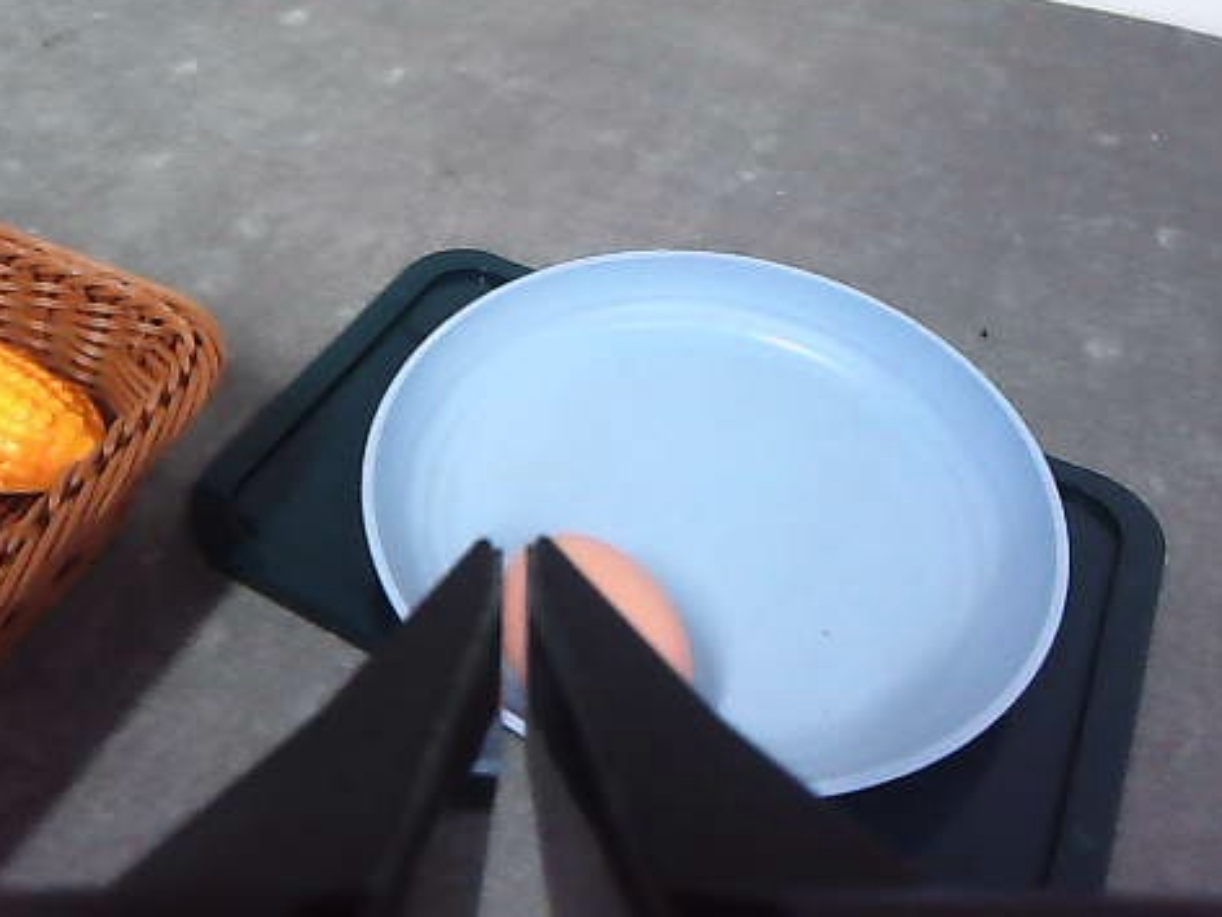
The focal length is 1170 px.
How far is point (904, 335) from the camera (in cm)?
38.5
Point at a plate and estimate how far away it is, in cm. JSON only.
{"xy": [840, 503], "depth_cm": 35.9}
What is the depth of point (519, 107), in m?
0.550
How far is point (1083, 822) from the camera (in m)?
0.288
